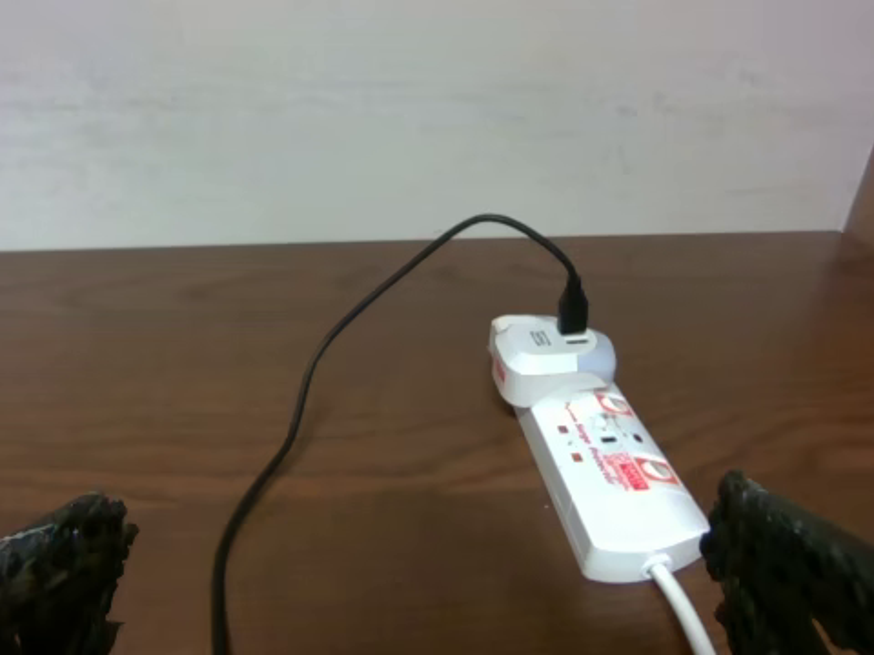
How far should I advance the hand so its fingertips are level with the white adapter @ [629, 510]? About 148 millimeters, forward only.
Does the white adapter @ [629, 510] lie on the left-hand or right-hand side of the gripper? For the white adapter @ [629, 510], it's right.
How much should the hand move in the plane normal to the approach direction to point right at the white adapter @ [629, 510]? It's 109 millimeters right and 127 millimeters down in the gripper's frame.
